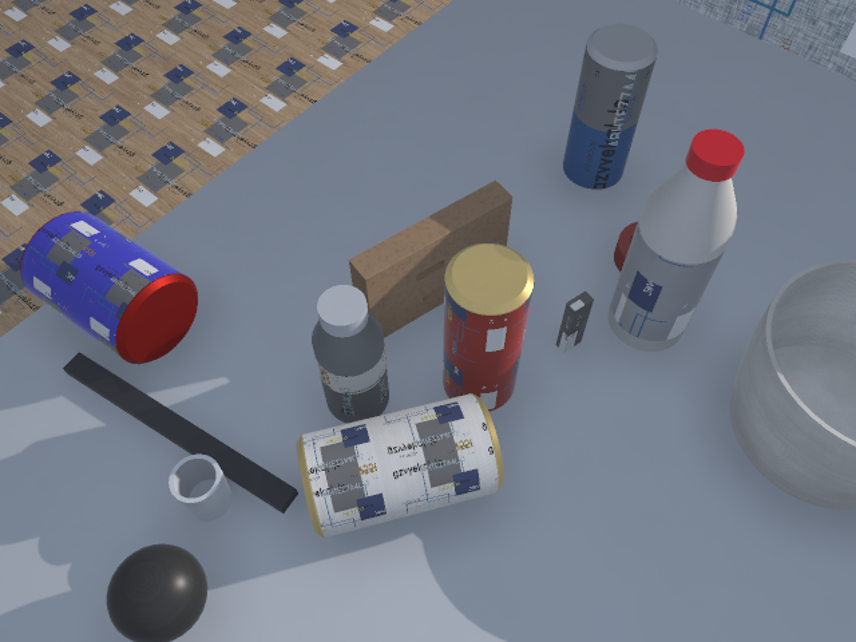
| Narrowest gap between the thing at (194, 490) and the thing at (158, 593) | 2.5 cm |
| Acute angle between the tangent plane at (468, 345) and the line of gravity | 0 degrees |
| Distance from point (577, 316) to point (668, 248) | 8.5 cm |
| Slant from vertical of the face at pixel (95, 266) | 82 degrees |
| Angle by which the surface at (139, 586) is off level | 7 degrees |
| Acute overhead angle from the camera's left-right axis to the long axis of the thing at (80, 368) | 32 degrees |
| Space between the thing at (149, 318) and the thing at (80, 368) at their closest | 1.5 cm |
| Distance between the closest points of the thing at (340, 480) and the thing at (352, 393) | 1.7 cm |
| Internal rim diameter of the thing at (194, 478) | 2.7 cm |
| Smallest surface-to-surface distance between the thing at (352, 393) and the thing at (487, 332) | 3.9 cm |
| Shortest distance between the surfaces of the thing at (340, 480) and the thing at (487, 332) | 0.5 cm |
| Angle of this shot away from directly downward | 33 degrees |
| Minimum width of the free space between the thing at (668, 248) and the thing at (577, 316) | 2.7 cm |
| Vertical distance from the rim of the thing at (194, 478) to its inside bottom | 3.4 cm |
